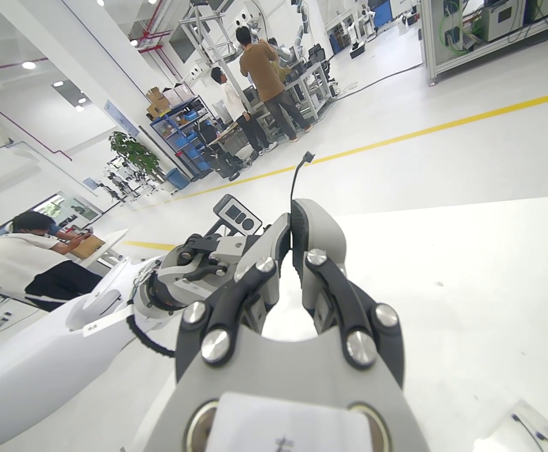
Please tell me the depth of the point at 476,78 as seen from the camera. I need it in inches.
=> 77.3
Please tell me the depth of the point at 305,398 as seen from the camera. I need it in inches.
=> 1.9
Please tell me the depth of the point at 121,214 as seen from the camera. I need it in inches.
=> 203.1
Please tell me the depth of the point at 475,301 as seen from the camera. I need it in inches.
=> 11.0
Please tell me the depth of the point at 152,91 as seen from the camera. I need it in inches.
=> 150.2
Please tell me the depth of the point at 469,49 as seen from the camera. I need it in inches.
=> 82.7
